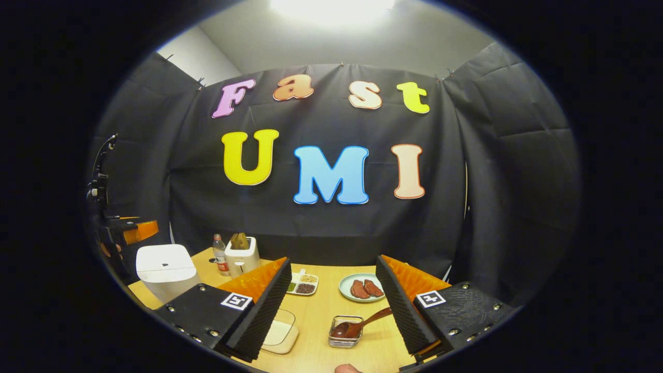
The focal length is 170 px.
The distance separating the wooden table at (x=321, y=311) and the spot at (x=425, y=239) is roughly 62 centimeters.
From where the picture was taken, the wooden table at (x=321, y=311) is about 40 centimeters away.
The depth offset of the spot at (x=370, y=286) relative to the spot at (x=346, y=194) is -24 centimeters.
